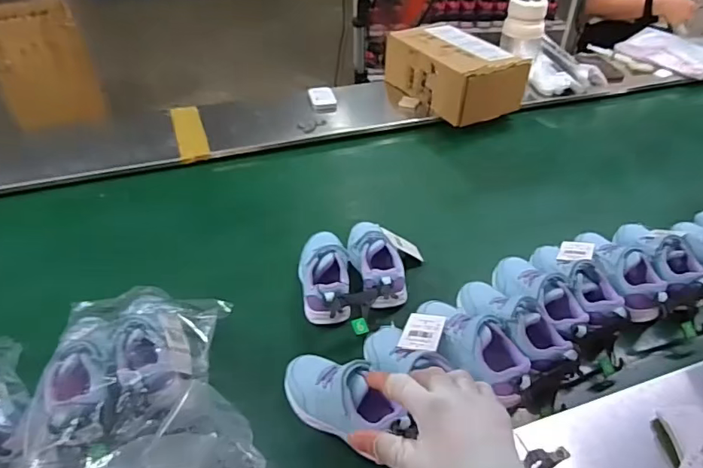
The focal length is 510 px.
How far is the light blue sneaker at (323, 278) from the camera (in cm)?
76.4
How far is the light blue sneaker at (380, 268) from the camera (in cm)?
78.7
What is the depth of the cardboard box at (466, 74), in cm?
122.5
